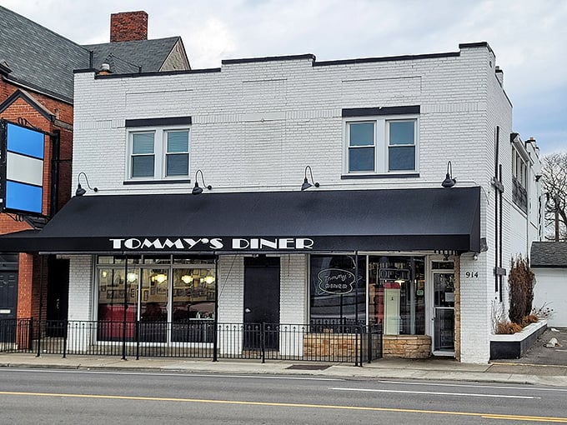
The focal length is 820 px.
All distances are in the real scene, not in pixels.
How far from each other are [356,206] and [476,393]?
738 centimetres

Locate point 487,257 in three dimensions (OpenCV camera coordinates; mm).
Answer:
(5312, 1162, 21344)

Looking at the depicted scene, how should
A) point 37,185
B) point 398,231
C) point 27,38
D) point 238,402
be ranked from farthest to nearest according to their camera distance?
1. point 27,38
2. point 37,185
3. point 398,231
4. point 238,402

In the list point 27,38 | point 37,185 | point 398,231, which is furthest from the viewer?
point 27,38

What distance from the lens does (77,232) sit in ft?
73.7

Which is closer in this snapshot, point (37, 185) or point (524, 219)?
point (37, 185)

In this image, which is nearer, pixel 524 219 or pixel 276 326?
pixel 276 326

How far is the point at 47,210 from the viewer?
981 inches

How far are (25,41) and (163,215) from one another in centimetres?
1261

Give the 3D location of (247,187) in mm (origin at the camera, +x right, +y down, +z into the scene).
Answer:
(-1023, -694, 23109)

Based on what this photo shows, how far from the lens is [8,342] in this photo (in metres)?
23.8

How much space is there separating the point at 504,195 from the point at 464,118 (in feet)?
15.7

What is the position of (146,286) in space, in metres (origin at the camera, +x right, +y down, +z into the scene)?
(-4.02, 2.16, 24.02)

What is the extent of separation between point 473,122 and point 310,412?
1136 centimetres

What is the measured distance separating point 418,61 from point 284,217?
5.54 metres

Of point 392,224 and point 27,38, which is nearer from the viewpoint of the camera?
point 392,224

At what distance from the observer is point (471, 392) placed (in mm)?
15430

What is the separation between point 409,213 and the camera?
67.7 ft

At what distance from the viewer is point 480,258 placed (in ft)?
68.9

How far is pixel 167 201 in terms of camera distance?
918 inches

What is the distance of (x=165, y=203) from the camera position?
23203mm

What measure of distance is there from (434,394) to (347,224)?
6707mm

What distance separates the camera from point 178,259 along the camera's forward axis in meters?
23.8
